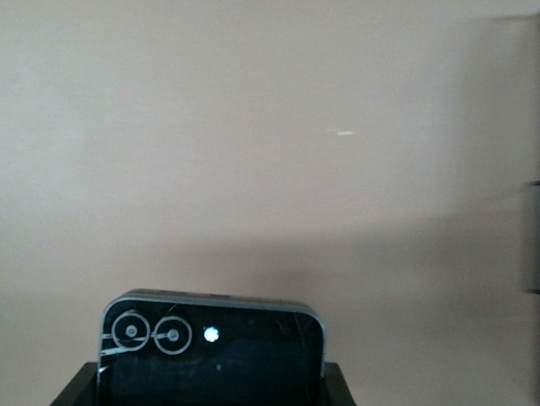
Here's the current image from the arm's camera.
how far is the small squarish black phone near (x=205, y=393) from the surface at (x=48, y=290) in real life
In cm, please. About 21.5 cm apart.
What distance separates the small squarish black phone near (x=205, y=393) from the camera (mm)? 136 mm.
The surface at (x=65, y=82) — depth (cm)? It's roughly 29.5 cm from the lens.
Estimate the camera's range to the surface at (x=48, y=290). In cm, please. The depth is 29.8 cm.
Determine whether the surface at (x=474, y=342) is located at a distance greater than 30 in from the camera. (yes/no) no
